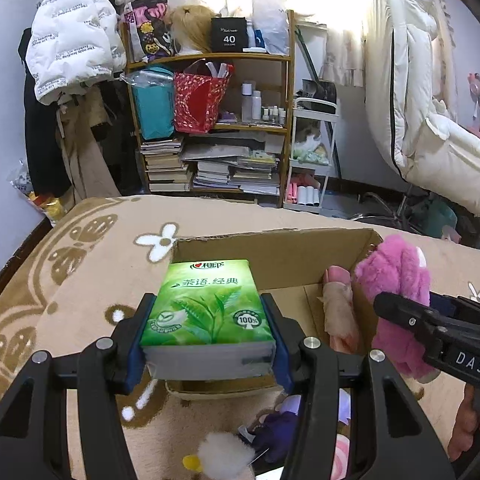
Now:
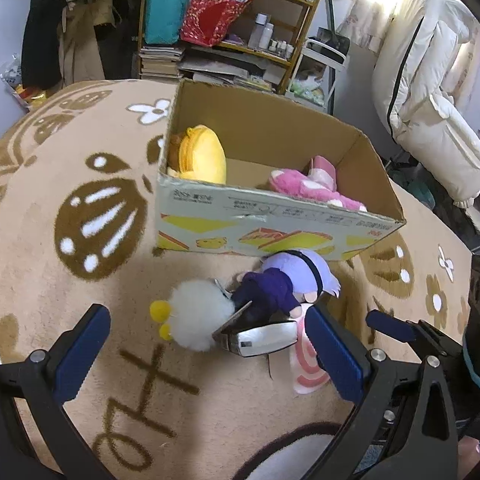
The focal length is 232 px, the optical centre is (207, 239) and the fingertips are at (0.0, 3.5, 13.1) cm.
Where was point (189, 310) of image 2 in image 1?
[214, 462]
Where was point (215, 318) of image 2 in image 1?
[236, 467]
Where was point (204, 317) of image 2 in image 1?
[227, 464]
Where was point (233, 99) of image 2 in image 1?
[232, 245]
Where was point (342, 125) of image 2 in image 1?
[351, 232]
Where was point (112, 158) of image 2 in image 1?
[129, 311]
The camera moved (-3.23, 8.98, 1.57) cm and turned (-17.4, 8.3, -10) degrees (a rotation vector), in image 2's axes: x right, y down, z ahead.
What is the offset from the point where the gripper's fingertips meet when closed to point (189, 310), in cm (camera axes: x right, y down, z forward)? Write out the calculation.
Same point in image 1: (214, 462)
Lens distortion: too large to triangulate
Depth by eye ~ 16.3 cm
Right of the camera ~ -1.3 cm
Down from the camera ~ 5.2 cm
Offset = (right, down, depth) - fingertips = (-1.3, 5.2, 16.3) - (0.0, 3.5, 13.1) = (-1.3, 1.7, 3.2) cm
Between the fingers? no
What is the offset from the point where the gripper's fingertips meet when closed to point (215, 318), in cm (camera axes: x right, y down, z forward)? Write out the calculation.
Same point in image 1: (236, 467)
Lens distortion: large, but it has little effect on this depth
Without the rotation = (236, 467) rotated by (17.4, -8.3, 10) degrees = (173, 357)
Parallax in x = 173 - 215 = -42 px
Pixels from centre = 173 - 207 = -34 px
Depth = (focal length * move right - pixels from centre * move ahead) / parallax = (232 * (-3.23) - (-34) * 1.57) / (-42) = (-749.36 - (-53.38)) / (-42) = -695.98 / (-42) = 16.6 cm
Right of the camera ~ 0.6 cm
Down from the camera ~ 5.9 cm
Offset = (right, down, depth) - fingertips = (0.6, 5.9, 16.6) - (0.0, 3.5, 13.1) = (0.6, 2.4, 3.5) cm
Between the fingers? no
